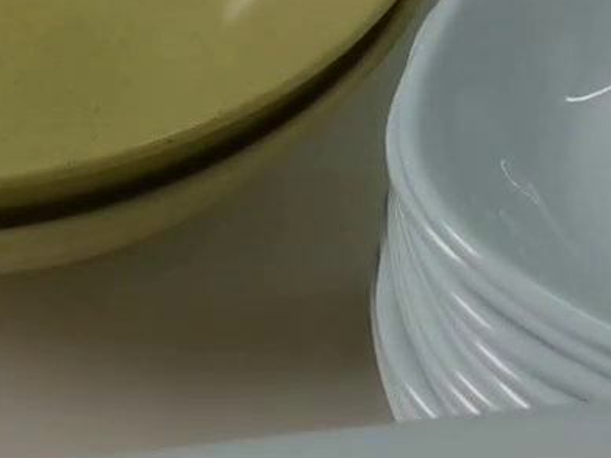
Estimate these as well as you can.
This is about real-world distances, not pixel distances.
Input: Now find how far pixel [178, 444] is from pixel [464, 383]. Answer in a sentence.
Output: Taking depth into account, pixel [464, 383] and pixel [178, 444] are 9.6 cm apart.
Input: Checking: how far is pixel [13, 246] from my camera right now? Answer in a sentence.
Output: Seen from the camera, pixel [13, 246] lies at a depth of 27.0 cm.
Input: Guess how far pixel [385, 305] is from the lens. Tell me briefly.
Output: Pixel [385, 305] sits 29.1 cm from the camera.
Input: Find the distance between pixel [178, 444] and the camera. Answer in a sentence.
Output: From the viewpoint of this photo, pixel [178, 444] is 33.2 cm away.
